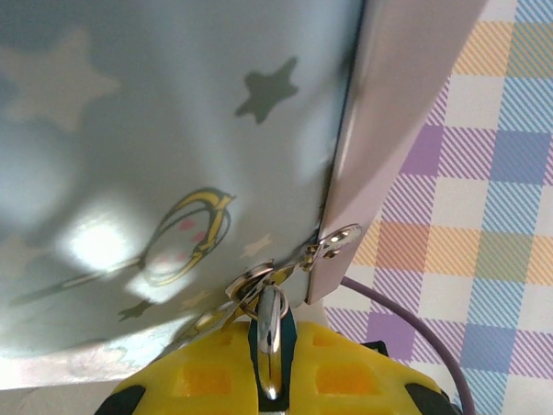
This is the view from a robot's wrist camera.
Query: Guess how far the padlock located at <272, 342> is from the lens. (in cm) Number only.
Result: 7.3
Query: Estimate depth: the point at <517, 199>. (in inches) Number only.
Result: 25.0
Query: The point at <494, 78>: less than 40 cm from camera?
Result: Nope
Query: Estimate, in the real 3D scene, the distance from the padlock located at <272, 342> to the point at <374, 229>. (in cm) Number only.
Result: 62.1
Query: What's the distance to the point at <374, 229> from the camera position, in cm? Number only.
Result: 66.7
